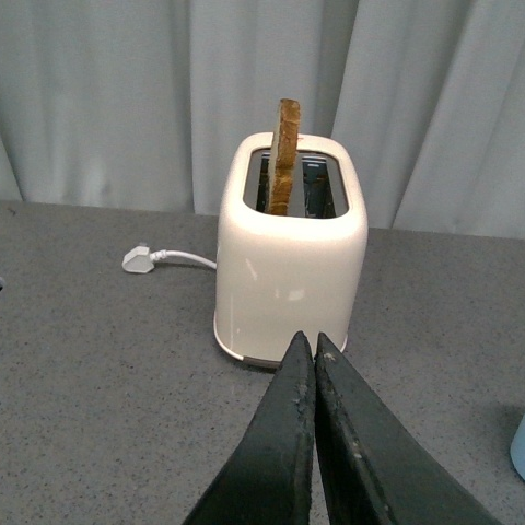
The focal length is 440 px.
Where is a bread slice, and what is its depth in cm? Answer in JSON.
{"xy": [282, 153], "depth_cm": 33.9}
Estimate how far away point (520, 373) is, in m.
0.456
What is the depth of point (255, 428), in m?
0.069
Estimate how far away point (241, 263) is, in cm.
36.3
